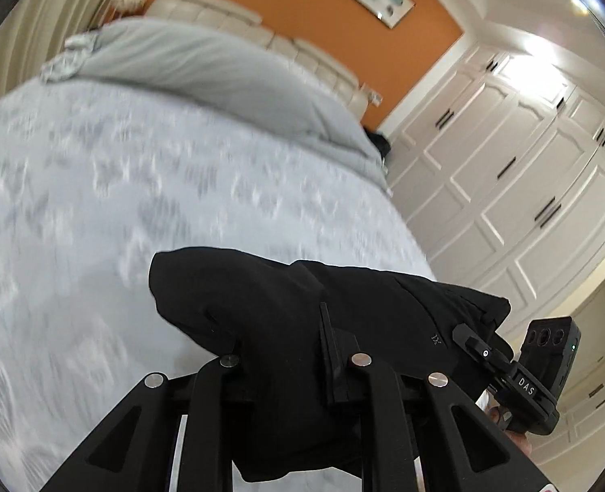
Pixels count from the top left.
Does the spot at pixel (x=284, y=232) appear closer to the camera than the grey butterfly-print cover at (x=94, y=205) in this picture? Nope.
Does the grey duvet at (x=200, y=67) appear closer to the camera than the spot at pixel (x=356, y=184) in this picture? Yep.
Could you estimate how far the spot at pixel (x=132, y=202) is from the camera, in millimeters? 360 mm.
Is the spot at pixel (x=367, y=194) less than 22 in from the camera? Nope.
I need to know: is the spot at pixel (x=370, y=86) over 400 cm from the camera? Nope.
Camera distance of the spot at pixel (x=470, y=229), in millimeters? 1386 mm.
